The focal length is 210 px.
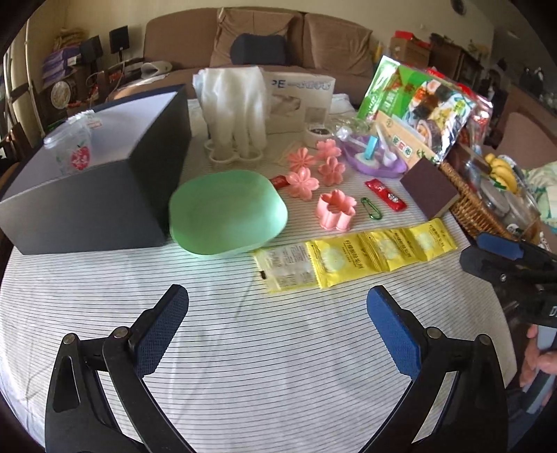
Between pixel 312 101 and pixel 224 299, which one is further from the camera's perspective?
pixel 312 101

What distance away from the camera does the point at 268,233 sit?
23.6cm

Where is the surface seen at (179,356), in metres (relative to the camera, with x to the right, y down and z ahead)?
(-0.086, 0.116, 0.149)

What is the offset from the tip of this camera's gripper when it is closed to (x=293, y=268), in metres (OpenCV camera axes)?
(0.018, 0.009, 0.081)

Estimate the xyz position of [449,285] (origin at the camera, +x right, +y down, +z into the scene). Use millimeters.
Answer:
(233, 81, 209)

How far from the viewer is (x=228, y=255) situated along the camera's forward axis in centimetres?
20.1

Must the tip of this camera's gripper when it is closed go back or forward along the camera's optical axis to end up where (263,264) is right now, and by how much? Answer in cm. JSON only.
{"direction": "forward", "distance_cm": 8.2}

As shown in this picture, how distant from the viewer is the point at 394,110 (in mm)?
377

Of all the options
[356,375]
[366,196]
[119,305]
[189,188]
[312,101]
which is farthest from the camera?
[312,101]

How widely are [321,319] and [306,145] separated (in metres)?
0.319

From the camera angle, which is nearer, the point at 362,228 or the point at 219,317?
the point at 219,317

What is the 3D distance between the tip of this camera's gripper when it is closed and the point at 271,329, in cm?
7.4

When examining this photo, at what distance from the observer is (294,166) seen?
323 millimetres

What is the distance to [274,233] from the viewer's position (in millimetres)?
224

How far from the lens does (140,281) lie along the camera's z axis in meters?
0.191

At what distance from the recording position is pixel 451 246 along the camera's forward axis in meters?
0.234

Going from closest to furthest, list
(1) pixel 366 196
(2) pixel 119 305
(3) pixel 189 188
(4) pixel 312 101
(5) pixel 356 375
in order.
(5) pixel 356 375 < (2) pixel 119 305 < (3) pixel 189 188 < (1) pixel 366 196 < (4) pixel 312 101

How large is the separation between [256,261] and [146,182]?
134 millimetres

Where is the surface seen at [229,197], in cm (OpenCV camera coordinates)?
(-6.1, -3.5, 27.4)

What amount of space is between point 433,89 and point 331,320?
0.439 metres

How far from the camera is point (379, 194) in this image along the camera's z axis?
310mm

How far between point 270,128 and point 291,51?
52.50 inches

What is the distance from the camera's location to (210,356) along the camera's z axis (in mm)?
154

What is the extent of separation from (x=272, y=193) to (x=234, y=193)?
52mm

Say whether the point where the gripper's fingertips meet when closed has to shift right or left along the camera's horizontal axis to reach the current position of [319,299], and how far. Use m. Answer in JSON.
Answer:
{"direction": "right", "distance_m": 0.042}

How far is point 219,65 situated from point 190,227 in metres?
1.414

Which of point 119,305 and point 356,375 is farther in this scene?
point 119,305
